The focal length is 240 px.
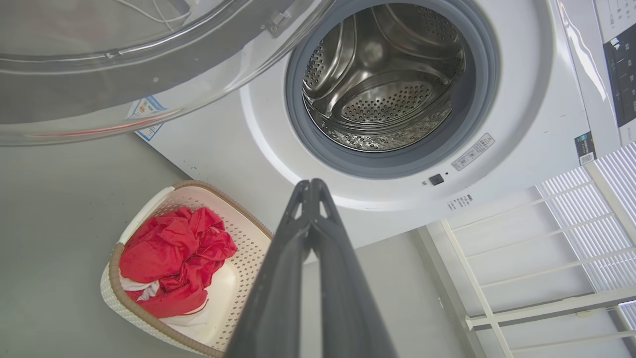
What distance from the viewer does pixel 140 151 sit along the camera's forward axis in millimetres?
549

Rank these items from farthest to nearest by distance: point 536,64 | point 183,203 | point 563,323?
point 563,323, point 183,203, point 536,64

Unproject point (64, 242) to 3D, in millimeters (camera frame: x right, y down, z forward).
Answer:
(-419, 117, 384)

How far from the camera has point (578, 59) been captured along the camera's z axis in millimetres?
333

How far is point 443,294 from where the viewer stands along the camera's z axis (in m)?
1.70

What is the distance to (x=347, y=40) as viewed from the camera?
27.77 inches

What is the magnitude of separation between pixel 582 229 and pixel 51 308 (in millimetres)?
2319

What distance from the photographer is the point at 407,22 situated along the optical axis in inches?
24.28

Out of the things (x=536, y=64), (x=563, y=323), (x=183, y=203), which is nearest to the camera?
(x=536, y=64)

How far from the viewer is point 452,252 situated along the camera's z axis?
1.87 metres

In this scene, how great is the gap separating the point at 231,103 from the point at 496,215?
6.231ft

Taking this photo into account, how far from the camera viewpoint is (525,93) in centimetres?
37.5

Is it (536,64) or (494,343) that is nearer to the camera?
(536,64)

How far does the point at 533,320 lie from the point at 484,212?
0.77m

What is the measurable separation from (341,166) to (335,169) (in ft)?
0.05

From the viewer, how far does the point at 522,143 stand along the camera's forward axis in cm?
41.0

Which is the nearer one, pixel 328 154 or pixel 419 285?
pixel 328 154

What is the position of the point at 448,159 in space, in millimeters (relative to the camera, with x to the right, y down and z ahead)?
(258, -25, 472)

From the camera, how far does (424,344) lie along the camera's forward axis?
1.18 m

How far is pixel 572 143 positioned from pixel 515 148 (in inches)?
3.79

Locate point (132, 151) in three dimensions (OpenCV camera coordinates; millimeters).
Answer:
(-411, -46, 536)

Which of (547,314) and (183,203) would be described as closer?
(183,203)

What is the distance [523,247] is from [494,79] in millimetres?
1802
